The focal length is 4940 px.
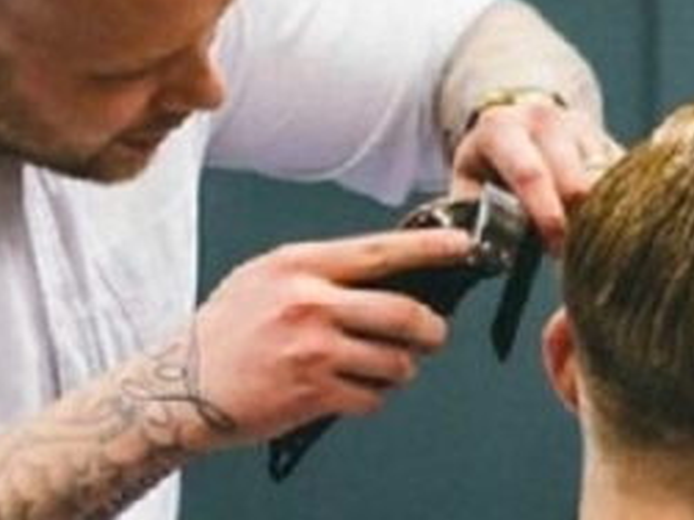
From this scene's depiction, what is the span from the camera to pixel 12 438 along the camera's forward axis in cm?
311

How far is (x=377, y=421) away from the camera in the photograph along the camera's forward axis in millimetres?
4341

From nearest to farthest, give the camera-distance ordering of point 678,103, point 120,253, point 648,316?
1. point 648,316
2. point 120,253
3. point 678,103

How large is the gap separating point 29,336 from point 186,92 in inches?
11.3

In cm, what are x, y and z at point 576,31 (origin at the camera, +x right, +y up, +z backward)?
(20, 20, -429)

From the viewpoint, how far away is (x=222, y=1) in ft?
10.4

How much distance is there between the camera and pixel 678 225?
291 centimetres

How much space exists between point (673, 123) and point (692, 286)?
0.11 m

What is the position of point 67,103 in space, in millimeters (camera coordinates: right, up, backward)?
(-180, 101, -3193)

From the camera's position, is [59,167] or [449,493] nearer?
[59,167]

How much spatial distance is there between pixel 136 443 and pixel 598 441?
290 millimetres

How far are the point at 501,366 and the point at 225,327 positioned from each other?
50.8 inches

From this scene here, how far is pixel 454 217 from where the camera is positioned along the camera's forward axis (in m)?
3.14

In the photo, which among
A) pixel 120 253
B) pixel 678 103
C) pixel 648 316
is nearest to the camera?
pixel 648 316

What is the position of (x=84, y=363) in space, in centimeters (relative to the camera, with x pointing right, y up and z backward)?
(-18, -7, -344)

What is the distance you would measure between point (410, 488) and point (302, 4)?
2.59ft

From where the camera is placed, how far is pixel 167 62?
317 centimetres

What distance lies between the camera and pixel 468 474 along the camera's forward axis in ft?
14.3

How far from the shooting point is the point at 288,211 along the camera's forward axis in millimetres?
4337

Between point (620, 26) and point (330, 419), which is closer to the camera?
point (330, 419)

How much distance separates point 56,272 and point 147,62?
0.30 m

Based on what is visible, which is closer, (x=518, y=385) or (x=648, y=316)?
(x=648, y=316)

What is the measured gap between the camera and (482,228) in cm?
313
